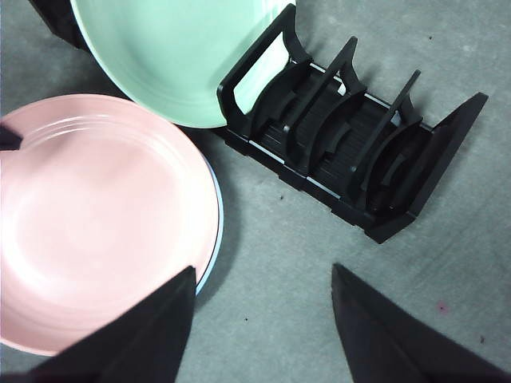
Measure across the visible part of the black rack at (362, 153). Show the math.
True size ≈ 17.2 cm
Edge pixels: (243, 55), (441, 174)
Apparent size = √((441 - 243)² + (174 - 55)²) = 231 px
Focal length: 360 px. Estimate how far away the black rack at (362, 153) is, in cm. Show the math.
Distance = focal length · true size / apparent size = 360 · 17.2 / 231 = 26.8 cm
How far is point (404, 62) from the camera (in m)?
0.373
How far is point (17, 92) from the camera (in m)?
0.363
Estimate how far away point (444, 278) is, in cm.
30.2
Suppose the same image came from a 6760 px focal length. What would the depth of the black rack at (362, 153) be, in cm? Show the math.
Distance = focal length · true size / apparent size = 6760 · 17.2 / 231 = 503.3 cm
